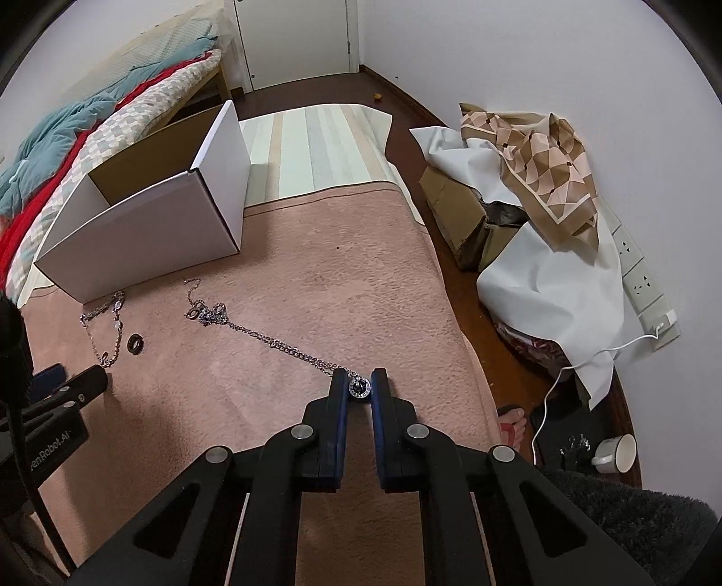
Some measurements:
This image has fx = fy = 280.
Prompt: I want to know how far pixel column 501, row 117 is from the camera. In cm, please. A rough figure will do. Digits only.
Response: 57

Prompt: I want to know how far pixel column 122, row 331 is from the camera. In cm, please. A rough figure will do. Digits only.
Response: 15

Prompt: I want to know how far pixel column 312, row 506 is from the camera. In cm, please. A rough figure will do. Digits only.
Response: 10

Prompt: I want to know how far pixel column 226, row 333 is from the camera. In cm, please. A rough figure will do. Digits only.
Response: 15

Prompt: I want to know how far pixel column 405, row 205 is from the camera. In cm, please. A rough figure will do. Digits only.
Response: 19

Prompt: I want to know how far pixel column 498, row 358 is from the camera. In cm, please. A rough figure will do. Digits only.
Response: 58

